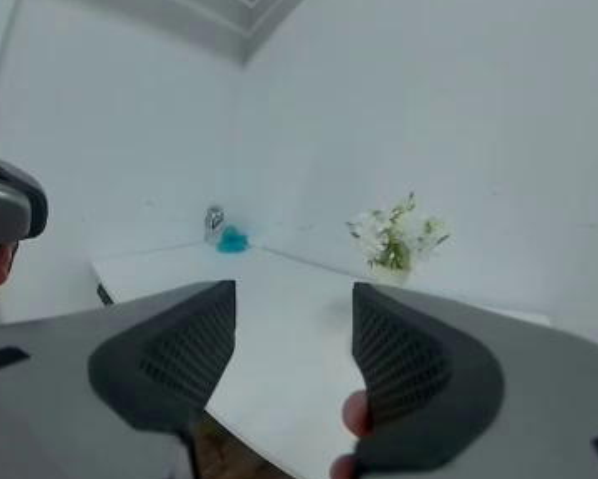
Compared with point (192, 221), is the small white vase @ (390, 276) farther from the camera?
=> Nope.
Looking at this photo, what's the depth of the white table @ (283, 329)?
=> 562 millimetres.
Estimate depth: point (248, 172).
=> 1032 millimetres.
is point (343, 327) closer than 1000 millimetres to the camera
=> Yep.
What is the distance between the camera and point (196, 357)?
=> 84 millimetres.
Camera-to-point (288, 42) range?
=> 799 millimetres.
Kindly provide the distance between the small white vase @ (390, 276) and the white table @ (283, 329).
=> 275 millimetres.
